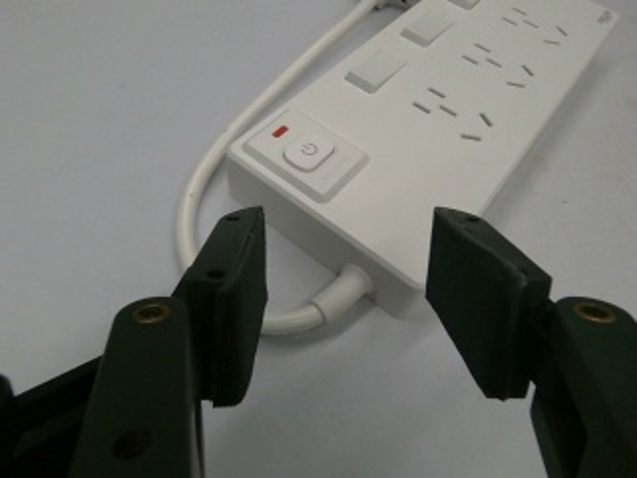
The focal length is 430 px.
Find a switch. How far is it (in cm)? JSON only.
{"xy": [309, 148], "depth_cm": 15.5}
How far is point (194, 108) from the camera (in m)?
0.20
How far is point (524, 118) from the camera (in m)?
0.18
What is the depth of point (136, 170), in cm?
17.6
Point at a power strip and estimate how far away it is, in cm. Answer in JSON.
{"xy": [403, 134], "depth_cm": 16.6}
